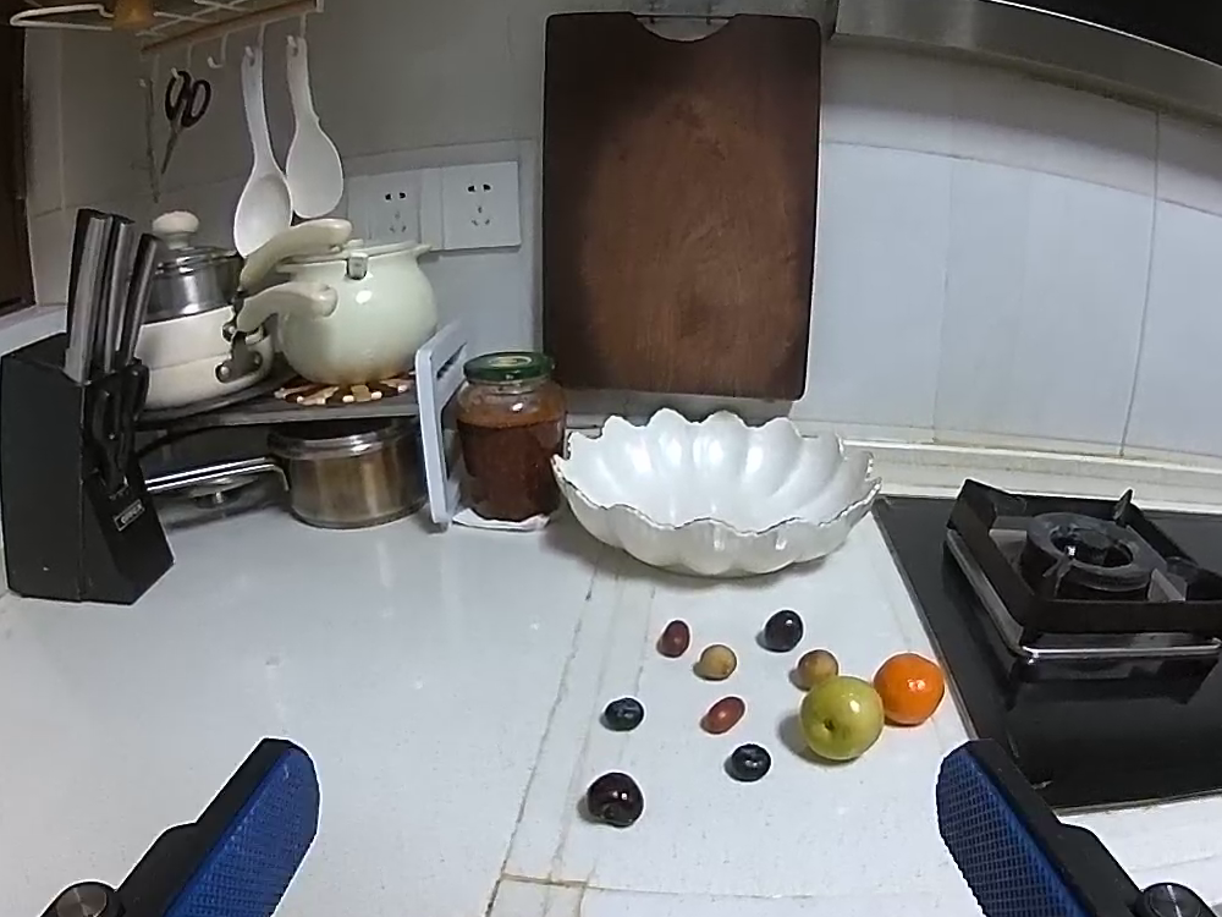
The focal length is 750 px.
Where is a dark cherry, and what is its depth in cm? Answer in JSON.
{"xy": [611, 795], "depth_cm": 36.1}
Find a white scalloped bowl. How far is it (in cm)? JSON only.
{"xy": [720, 497], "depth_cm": 73.8}
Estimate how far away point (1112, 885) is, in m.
0.067
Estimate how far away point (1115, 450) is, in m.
0.756
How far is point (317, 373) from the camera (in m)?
0.651
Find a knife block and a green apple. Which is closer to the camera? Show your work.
Knife block: at (82, 530), depth ≈ 51.7 cm
Green apple: at (842, 717), depth ≈ 38.8 cm
Compare the depths: 38.8 < 51.7
Answer: green apple
